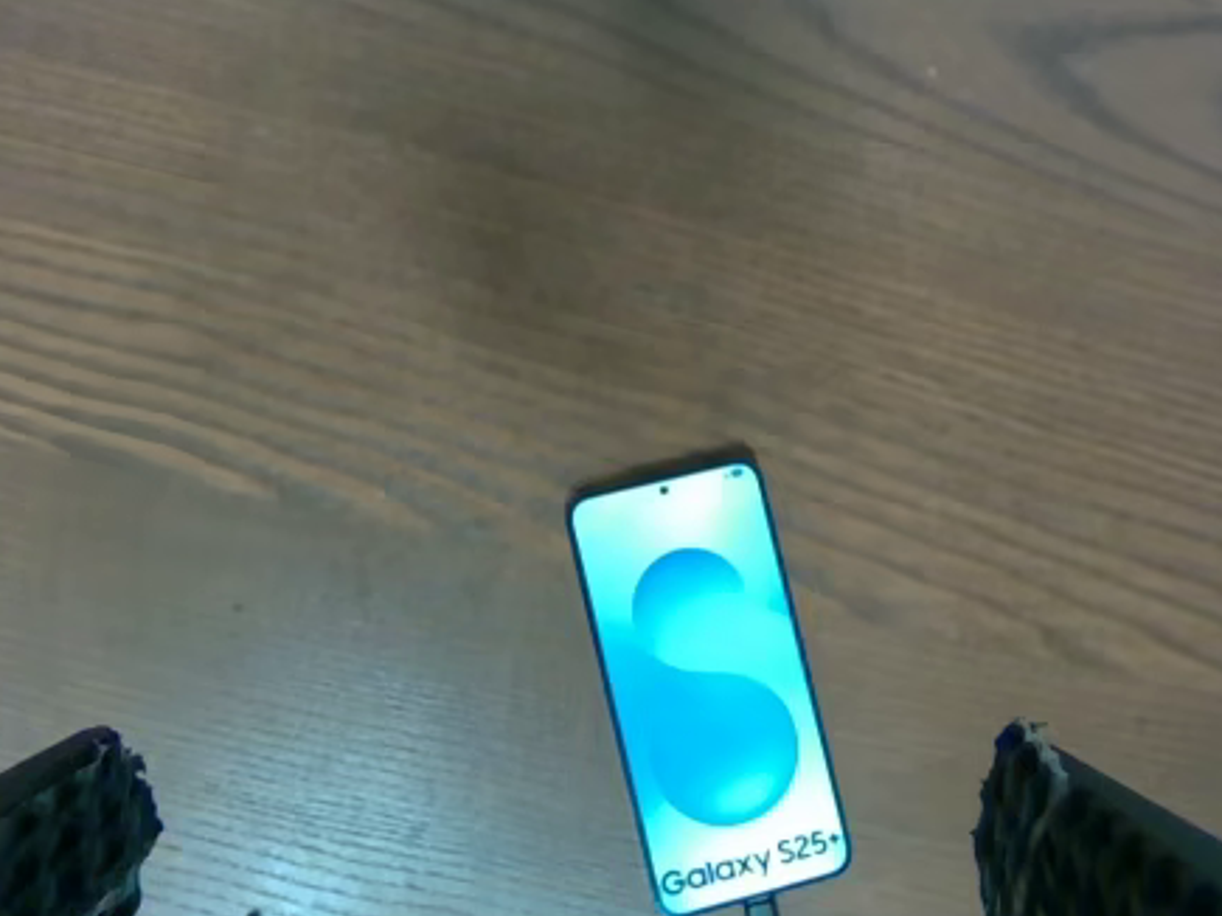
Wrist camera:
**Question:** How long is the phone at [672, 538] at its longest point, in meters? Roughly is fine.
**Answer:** 0.16

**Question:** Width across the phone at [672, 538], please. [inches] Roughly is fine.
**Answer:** 3

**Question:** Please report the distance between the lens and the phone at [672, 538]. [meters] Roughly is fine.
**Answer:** 0.34

